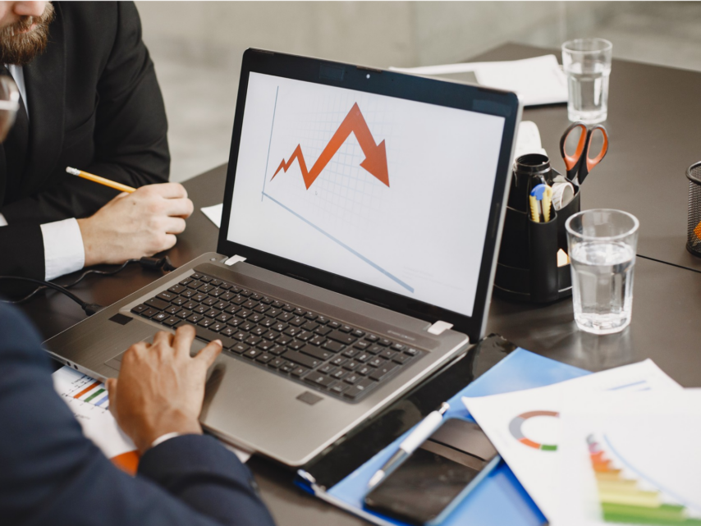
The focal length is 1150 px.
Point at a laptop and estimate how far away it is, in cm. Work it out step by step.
Location: (330, 251)
Edges: (203, 423), (472, 86)
Size in the image = sqrt((472 - 203)^2 + (423 - 86)^2) = 431 px
Actual size ≈ 46.0 cm
Distance from the camera = focal length * actual size / size in the image = 1150 * 46.0 / 431 = 122.7 cm
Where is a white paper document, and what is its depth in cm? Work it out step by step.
Location: (543, 420)
Edges: (497, 452), (654, 363)
Size in the image = sqrt((654 - 497)^2 + (452 - 363)^2) = 180 px
Actual size ≈ 16.9 cm
Distance from the camera = focal length * actual size / size in the image = 1150 * 16.9 / 180 = 108.0 cm
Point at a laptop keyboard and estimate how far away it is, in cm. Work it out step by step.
Location: (281, 337)
Edges: (133, 307), (397, 372)
Size in the image = sqrt((397 - 133)^2 + (372 - 307)^2) = 272 px
Actual size ≈ 28.8 cm
Distance from the camera = focal length * actual size / size in the image = 1150 * 28.8 / 272 = 121.8 cm
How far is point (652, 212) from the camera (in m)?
1.429
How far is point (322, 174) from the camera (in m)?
1.286
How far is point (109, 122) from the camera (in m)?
1.728
